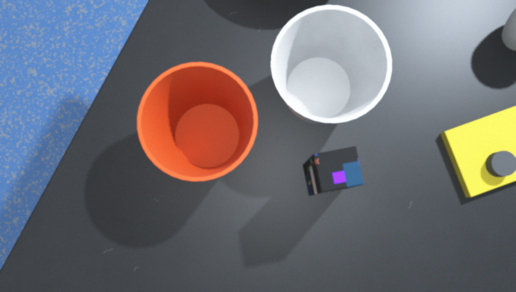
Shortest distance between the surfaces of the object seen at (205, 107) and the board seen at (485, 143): 0.174m
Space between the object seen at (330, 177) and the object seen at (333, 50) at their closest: 0.020m
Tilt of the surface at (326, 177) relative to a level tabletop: 0°
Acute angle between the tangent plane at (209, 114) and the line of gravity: 90°
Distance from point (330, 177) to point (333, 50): 0.137m
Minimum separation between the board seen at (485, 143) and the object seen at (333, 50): 0.083m
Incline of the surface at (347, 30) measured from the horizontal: 81°
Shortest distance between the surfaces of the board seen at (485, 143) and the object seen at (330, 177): 0.096m
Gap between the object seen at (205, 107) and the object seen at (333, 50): 0.019m
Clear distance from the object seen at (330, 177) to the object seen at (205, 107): 0.044m
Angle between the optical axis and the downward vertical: 7°
